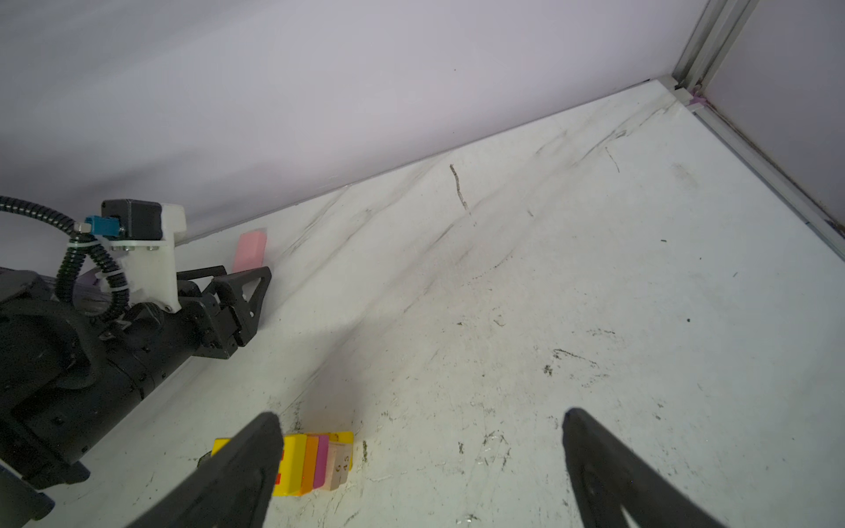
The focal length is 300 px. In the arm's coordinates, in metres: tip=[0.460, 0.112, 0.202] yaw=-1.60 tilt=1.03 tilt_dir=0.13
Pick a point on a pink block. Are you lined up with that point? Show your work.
Pink block: pixel (324, 437)
Going straight down, the gripper lands at: (469, 436)
Offset right in the image: about -0.094 m
Offset up in the image: about 0.000 m
Image right, in the arm's axes = (cos(yaw), sin(yaw)) = (cos(-1.60), sin(-1.60)) = (-0.029, -1.000)
Image up, in the arm's axes = (-sin(yaw), cos(yaw)) = (1.000, -0.029)
Move = offset right * image right + offset up * image up = -0.094 * (-0.029, -1.000) + 0.000 * (1.000, -0.029) = (0.003, 0.094) m
Target = tip + move = (0.460, 0.112) + (0.003, 0.094) = (0.463, 0.206) m
Length of the move = sqrt(0.003^2 + 0.094^2) = 0.094 m
Lined up (within 0.02 m)? 0.094 >= 0.02, so no
